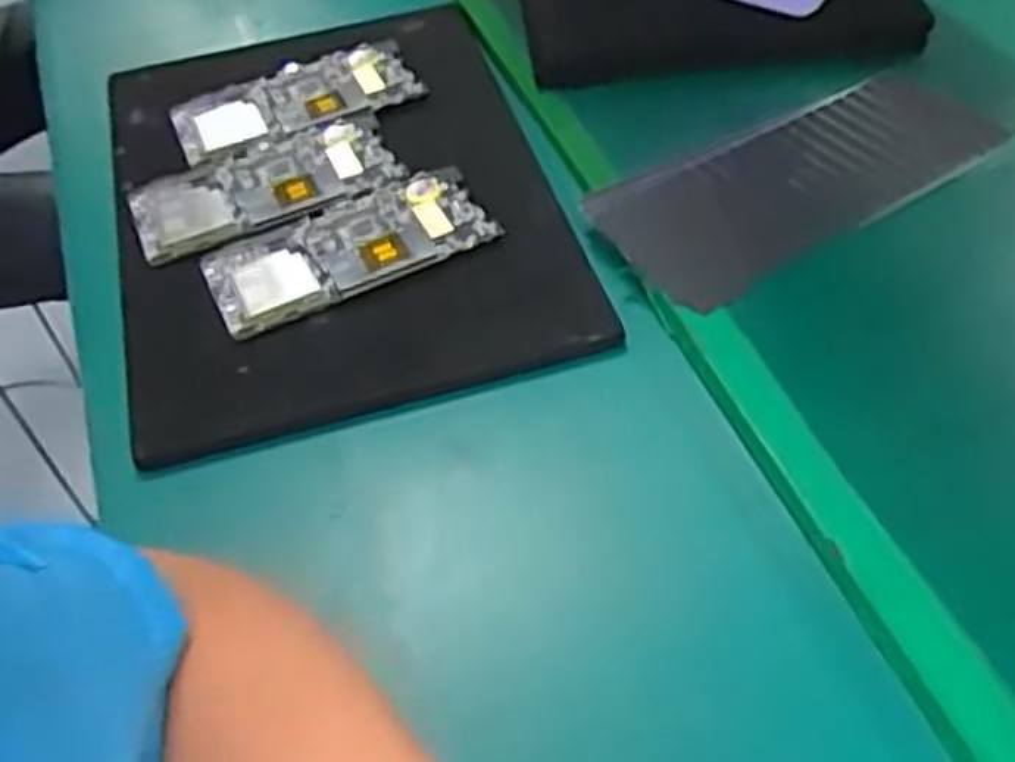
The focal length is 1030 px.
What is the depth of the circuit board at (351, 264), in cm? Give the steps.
Endpoints: (215, 304), (476, 203)
Actual size ~ 15.5 cm
Size in pixels = sqrt((476 - 215)**2 + (304 - 203)**2) = 280 px
Distance from the camera = focal length * actual size / size in pixels = 1030 * 15.5 / 280 = 57.0 cm
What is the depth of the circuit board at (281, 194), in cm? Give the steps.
Endpoints: (137, 232), (383, 144)
Actual size ~ 15.5 cm
Size in pixels = sqrt((383 - 137)**2 + (232 - 144)**2) = 261 px
Distance from the camera = focal length * actual size / size in pixels = 1030 * 15.5 / 261 = 61.2 cm
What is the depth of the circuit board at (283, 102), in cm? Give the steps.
Endpoints: (175, 133), (405, 65)
Actual size ~ 15.5 cm
Size in pixels = sqrt((405 - 175)**2 + (133 - 65)**2) = 240 px
Distance from the camera = focal length * actual size / size in pixels = 1030 * 15.5 / 240 = 66.5 cm
